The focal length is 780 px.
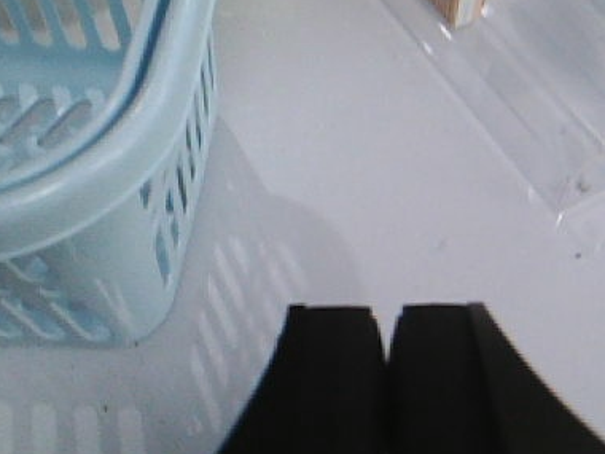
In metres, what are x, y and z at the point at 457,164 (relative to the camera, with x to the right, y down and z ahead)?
(0.087, -0.034, 0.432)

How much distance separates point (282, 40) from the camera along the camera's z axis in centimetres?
48.5

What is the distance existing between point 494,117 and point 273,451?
0.39m

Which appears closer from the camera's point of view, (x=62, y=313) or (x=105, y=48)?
(x=62, y=313)

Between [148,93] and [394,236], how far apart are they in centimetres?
21.0

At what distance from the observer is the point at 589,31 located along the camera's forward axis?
18.81 inches

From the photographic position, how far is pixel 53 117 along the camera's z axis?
45.5 cm

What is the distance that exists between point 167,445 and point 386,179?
17.2 centimetres

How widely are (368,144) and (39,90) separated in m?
0.19

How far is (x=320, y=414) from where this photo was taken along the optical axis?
0.292 ft

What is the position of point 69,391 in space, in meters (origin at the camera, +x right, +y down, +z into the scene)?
(-0.107, 0.075, 0.385)

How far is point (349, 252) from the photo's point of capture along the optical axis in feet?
1.34

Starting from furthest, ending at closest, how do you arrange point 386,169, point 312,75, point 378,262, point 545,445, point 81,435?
point 312,75 → point 386,169 → point 378,262 → point 81,435 → point 545,445

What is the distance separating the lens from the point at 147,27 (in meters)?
0.24

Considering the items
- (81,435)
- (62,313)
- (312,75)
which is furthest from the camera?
(312,75)

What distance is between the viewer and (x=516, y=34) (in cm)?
47.8

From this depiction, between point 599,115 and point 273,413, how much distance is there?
0.40 metres

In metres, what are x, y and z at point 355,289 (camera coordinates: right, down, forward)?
(0.027, 0.031, 0.400)

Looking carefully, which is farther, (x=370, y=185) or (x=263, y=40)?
(x=263, y=40)

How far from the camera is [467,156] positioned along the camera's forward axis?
1.427ft

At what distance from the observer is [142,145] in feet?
0.74
